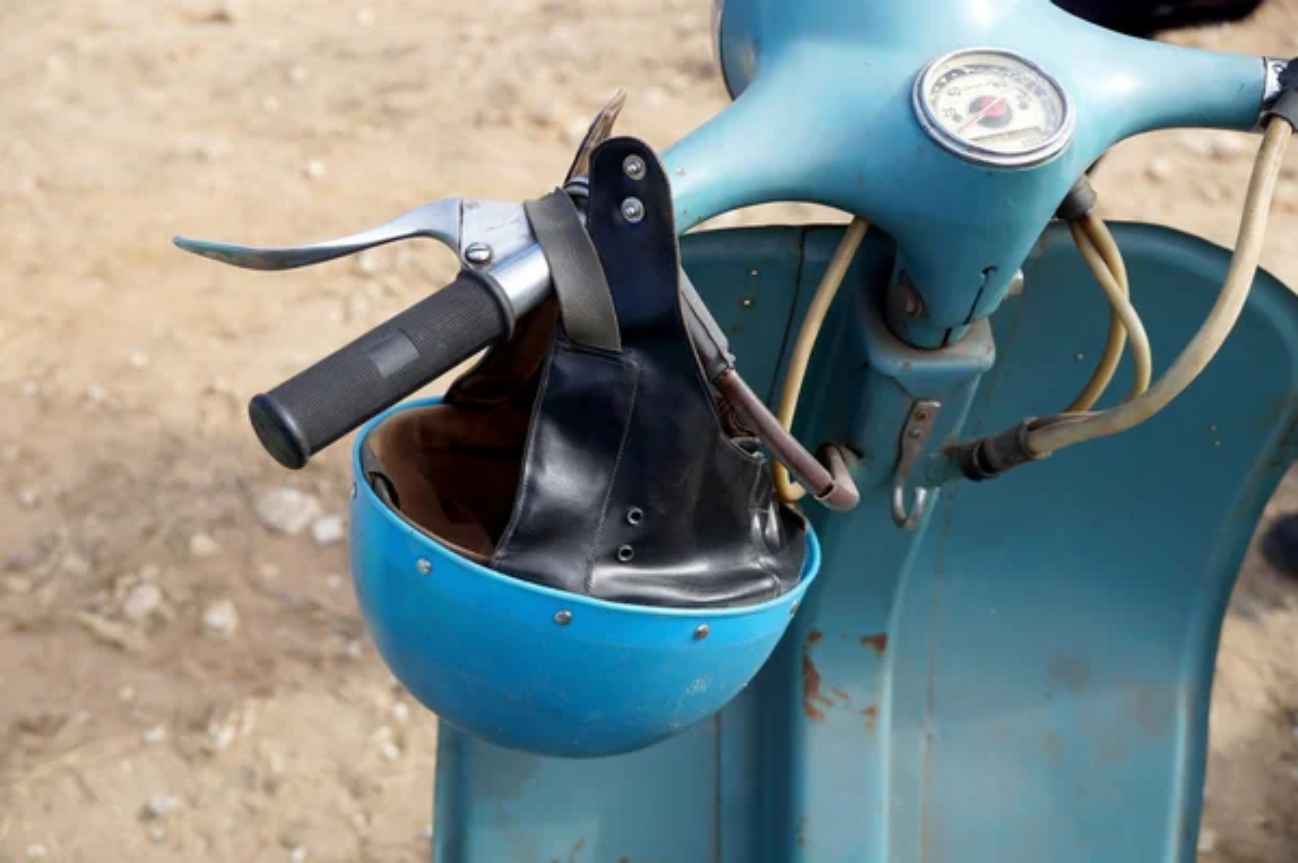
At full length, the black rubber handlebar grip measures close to 125 mm.
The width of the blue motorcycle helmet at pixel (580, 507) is 230 mm.
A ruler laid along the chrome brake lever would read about 161 mm.
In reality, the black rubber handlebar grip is 33 mm wide.
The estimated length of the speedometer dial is 83 mm.
